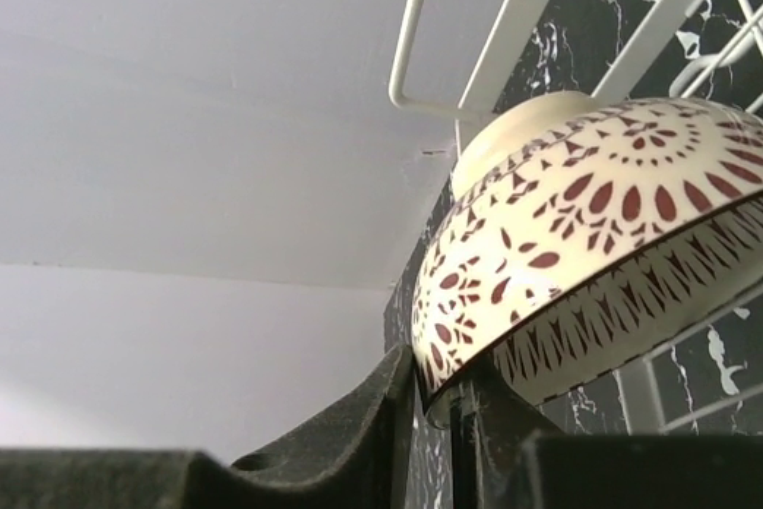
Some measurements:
Can you confirm the white lattice bowl at (x=635, y=214) lies to the right of the end effector?
Yes
